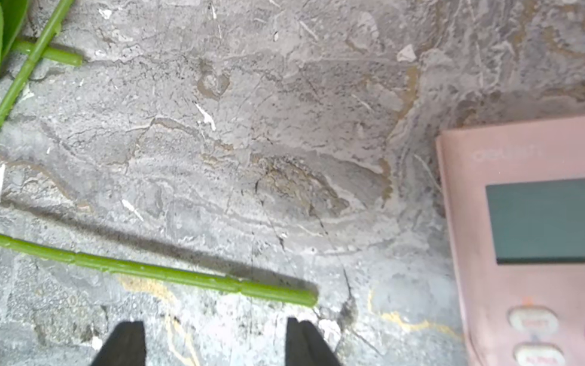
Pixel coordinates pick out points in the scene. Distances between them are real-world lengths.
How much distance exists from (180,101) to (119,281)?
8.7 centimetres

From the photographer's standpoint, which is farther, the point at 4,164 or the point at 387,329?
the point at 4,164

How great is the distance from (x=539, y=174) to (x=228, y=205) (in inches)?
4.25

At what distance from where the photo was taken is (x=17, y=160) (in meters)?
0.19

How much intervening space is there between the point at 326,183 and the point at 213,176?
4.8 centimetres

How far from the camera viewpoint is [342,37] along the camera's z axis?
0.509 ft

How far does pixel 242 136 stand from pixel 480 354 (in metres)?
0.10

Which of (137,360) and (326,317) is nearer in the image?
(137,360)

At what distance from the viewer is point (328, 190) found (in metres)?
0.17

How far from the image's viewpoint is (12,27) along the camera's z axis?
0.17 meters

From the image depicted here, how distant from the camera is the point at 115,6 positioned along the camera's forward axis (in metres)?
0.17

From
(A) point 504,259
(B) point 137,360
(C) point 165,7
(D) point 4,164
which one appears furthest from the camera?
(D) point 4,164

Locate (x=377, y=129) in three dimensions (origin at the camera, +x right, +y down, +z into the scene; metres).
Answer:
(0.030, -0.020, 0.158)

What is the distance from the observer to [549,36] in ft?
0.47

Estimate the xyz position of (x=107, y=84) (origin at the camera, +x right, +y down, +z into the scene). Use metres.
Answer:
(-0.089, -0.043, 0.176)

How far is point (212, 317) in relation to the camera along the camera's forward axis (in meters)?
0.18

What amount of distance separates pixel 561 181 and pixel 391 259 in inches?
2.29

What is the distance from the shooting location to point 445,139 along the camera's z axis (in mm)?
143

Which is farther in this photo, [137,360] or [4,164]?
[4,164]

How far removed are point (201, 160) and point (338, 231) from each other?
63mm

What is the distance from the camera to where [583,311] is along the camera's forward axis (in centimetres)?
14.2

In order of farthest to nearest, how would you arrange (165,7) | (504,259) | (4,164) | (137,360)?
(4,164) → (165,7) → (504,259) → (137,360)

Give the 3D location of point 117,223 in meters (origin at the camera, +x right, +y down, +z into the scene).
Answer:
(-0.085, 0.018, 0.186)
